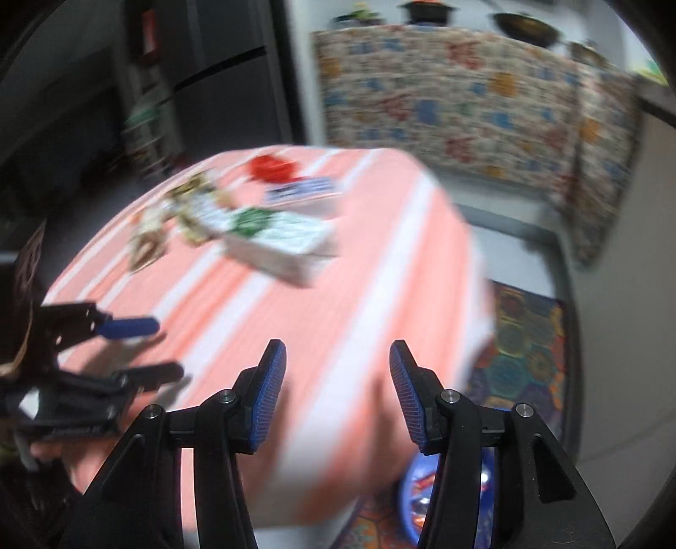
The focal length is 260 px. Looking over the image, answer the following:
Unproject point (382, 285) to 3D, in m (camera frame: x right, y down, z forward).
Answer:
(0.038, 0.004, 0.202)

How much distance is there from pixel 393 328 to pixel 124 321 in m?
0.205

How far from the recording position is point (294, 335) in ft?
0.592

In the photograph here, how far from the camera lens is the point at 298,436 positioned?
132 mm

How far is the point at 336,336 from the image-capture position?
177mm

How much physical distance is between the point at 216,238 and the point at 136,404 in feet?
0.644

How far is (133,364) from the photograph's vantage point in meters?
0.164

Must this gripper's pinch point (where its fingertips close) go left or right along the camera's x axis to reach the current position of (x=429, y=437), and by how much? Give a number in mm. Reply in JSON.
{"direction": "right", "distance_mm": 26}

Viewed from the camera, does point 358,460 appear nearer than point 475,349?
Yes

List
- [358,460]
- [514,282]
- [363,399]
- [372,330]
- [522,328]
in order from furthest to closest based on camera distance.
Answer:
[514,282], [522,328], [372,330], [363,399], [358,460]

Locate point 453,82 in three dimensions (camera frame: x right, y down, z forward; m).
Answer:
(0.386, -0.642, 0.601)

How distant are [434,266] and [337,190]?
0.125 metres

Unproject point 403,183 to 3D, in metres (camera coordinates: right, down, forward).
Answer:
(0.091, -0.126, 0.317)

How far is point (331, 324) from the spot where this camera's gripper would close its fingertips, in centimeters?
5.5

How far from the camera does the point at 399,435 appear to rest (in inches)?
4.94

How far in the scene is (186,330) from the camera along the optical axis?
0.188 m

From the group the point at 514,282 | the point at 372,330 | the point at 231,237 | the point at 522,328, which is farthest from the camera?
the point at 514,282

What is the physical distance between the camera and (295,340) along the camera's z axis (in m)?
0.178

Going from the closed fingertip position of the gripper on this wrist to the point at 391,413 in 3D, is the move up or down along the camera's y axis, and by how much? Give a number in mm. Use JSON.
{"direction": "down", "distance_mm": 42}

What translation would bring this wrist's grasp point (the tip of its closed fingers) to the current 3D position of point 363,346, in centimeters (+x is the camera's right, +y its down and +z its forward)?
(1.8, 0.8, 4.0)

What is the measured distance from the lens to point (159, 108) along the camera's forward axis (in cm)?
148.7

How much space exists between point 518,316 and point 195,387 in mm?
863

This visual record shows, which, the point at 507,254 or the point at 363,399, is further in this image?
the point at 507,254

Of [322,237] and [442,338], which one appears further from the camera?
[322,237]

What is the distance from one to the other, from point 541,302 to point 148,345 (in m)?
1.019

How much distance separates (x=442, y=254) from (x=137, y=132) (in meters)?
2.433

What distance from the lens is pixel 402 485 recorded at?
0.339ft
